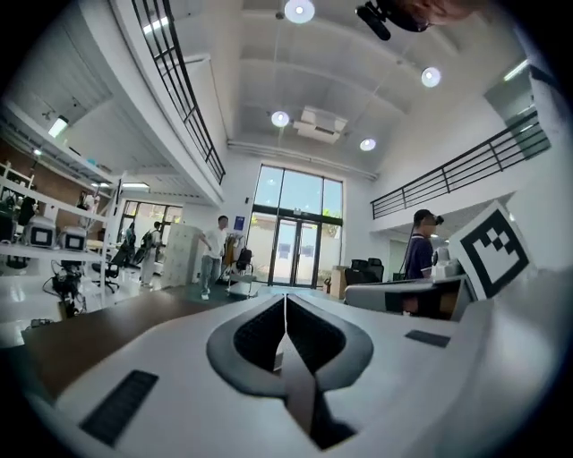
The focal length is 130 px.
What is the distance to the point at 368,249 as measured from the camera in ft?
17.098

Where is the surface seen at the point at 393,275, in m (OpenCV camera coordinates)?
(4.969, 2.287, 5.124)

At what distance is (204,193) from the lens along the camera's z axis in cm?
324.6

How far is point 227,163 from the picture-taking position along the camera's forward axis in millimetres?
4720

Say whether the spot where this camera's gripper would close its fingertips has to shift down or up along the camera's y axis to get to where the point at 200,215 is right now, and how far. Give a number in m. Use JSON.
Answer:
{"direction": "up", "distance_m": 0.462}

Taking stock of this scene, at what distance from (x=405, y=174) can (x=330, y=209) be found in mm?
3229

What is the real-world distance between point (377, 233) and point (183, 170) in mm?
7037

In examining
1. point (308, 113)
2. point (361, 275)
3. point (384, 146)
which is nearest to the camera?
point (361, 275)

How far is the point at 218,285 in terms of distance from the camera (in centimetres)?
364.9

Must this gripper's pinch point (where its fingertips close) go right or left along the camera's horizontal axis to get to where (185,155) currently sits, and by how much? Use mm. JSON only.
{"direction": "left", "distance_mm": 1909}

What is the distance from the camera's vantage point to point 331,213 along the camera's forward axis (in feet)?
17.825

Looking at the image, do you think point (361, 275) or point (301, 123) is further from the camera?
point (301, 123)

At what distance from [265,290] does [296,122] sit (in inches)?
221.21

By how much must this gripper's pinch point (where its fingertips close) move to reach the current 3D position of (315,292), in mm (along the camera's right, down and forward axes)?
(1030, 2279, 4386)

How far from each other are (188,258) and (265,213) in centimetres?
299.5

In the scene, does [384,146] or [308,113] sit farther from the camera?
[384,146]

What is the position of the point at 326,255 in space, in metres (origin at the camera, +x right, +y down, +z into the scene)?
(1.567, 1.124, 5.140)

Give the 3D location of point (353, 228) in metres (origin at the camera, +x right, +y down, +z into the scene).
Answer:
(2.747, 0.068, 5.240)

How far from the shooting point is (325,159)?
5.039 m

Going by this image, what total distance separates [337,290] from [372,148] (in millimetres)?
5251

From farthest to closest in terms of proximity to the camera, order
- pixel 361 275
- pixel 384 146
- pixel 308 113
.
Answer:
pixel 384 146 → pixel 308 113 → pixel 361 275

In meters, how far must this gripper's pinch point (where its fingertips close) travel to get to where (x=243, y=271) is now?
4.424

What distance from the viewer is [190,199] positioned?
13.582 ft

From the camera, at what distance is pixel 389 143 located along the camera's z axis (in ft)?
14.659

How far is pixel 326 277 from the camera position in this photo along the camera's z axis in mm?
5007

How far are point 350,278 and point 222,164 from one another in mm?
5232
